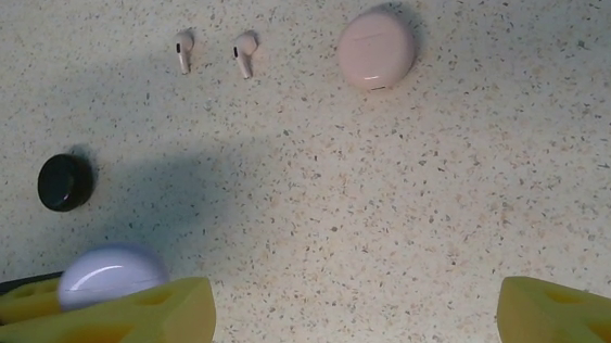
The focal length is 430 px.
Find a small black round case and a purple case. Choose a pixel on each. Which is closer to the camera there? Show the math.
Small black round case: pixel (64, 181), depth ≈ 34.7 cm
Purple case: pixel (110, 272), depth ≈ 20.2 cm
Compare the depths: 20.2 < 34.7
Answer: purple case
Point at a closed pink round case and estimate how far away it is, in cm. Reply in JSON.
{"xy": [377, 49], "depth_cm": 25.7}
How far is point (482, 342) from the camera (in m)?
0.234
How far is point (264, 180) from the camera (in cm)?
29.8
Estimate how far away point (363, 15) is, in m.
0.265
